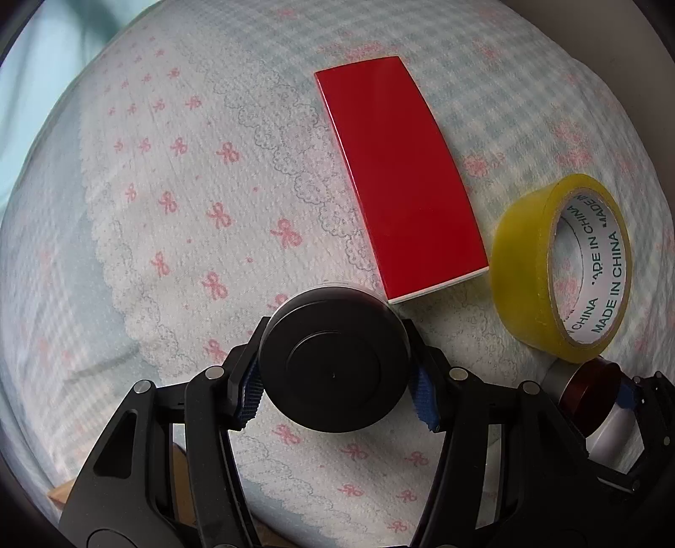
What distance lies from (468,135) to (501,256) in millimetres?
71

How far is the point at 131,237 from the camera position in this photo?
0.425 ft

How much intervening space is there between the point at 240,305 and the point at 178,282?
41 millimetres

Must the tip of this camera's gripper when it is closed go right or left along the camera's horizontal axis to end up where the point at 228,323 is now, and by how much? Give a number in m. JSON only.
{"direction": "left", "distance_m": 0.056}

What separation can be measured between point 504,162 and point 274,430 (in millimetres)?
201

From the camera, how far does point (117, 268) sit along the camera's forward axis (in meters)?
0.13

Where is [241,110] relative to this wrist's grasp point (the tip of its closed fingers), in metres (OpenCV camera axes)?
(-0.058, -0.125, 0.002)

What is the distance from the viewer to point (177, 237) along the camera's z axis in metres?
0.13

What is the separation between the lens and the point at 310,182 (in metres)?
0.13

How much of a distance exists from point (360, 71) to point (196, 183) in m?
0.11

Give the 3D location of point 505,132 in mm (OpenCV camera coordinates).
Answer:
(102, -76, 120)

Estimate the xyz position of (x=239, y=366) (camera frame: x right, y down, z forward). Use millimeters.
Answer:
(-33, 36, 77)

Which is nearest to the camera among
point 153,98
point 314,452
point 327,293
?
point 327,293

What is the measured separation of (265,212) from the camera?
0.415ft

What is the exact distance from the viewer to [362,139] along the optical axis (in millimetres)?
89

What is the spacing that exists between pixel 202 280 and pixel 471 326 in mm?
143

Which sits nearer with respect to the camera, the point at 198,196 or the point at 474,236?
the point at 474,236

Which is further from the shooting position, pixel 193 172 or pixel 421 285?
pixel 193 172

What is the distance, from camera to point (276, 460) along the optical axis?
117mm

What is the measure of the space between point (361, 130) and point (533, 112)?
0.14 meters

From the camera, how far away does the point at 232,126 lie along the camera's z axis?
13.2 centimetres

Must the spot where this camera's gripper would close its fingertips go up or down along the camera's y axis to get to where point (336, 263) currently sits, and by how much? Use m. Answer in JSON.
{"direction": "up", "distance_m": 0.032}

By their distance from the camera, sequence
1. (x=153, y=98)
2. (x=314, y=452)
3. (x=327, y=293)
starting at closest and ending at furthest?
(x=327, y=293), (x=314, y=452), (x=153, y=98)

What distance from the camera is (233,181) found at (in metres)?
0.13

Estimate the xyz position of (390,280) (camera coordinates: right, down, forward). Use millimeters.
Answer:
(18, 8, 86)

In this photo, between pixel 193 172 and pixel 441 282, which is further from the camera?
pixel 193 172

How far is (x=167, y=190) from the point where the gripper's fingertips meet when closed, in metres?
0.13
